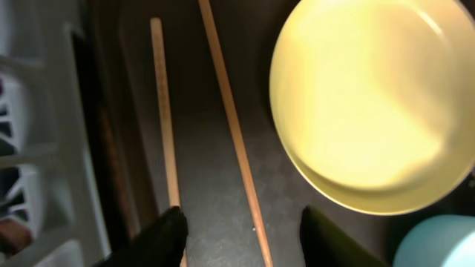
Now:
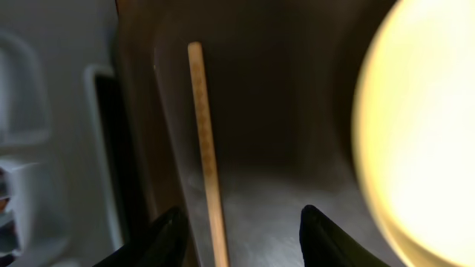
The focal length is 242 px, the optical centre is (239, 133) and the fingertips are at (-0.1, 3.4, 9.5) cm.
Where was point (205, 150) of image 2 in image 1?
[162, 100]
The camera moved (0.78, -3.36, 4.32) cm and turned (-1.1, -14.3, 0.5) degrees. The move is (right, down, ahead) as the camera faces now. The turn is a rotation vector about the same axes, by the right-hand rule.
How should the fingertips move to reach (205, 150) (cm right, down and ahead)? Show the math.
In image 1: (162, 100)
Lens distortion: small
With the camera's turn undone = (162, 100) rotated by (1.1, 14.3, -0.5) degrees = (224, 97)
Parallax in y = 97 − 150 = -53 px
Pixels from centre = 97 − 133 = -36 px
Depth = (focal length × move down − pixels from centre × move ahead) ÷ parallax = (242 × (-3.36) − (-36) × 4.32) ÷ (-53) = (-813.12 − (-155.52)) ÷ (-53) = -657.6 ÷ (-53) = 12.4 cm
Right of the camera = (x − centre x) × depth ÷ focal length = (205 − 239) × 12.4 ÷ 242 = -1.7 cm
Down from the camera = (y − centre y) × depth ÷ focal length = (150 − 133) × 12.4 ÷ 242 = 0.9 cm
Offset = (right, down, depth) − fingertips = (-1.7, 0.9, 12.4) − (-0.1, 3.4, 9.5) = (-1.6, -2.5, 2.9) cm
Would the fingertips close on that exact spot? no
